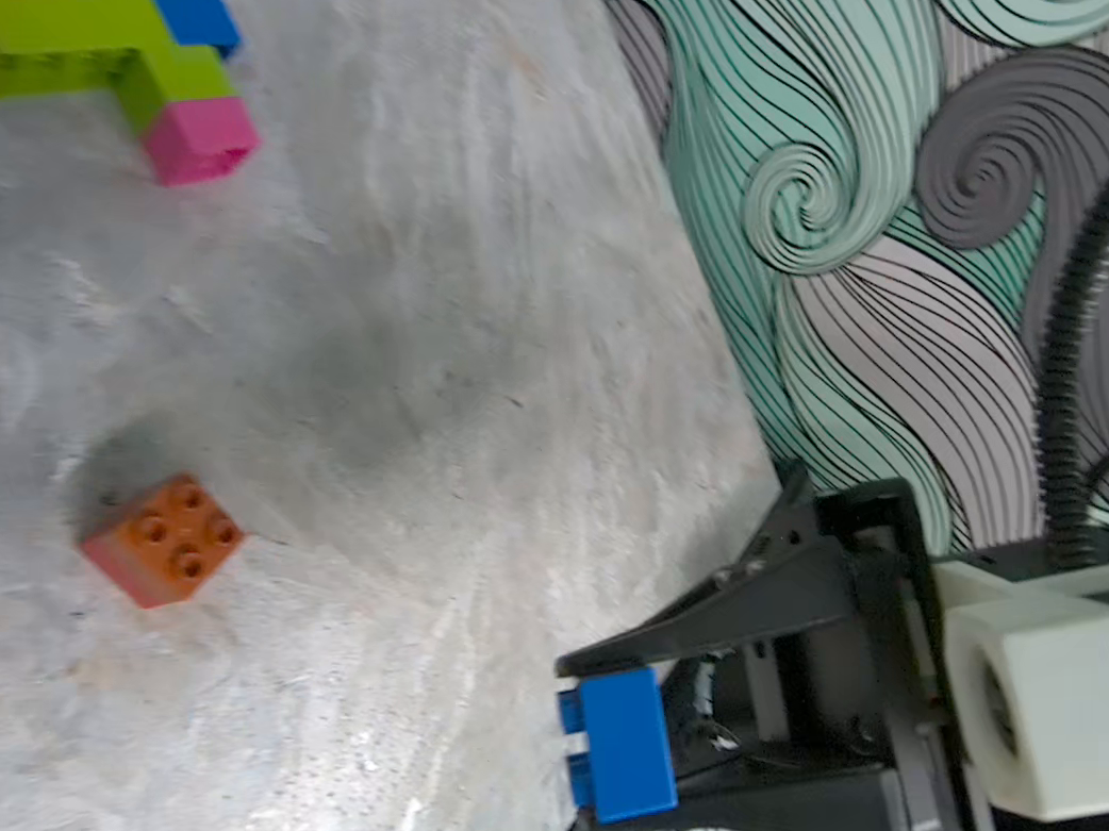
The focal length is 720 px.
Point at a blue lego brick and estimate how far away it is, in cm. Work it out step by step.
Location: (617, 697)
Endpoints: (588, 752), (667, 739)
Apparent size = sqrt((667 - 588)**2 + (752 - 739)**2) = 80 px
Physical size ~ 2.0 cm
Depth = focal length * physical size / apparent size = 720 * 2.0 / 80 = 18.0 cm
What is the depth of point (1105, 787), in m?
0.12
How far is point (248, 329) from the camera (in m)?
0.32
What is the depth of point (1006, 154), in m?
0.59
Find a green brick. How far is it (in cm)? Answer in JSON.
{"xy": [29, 42], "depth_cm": 24.8}
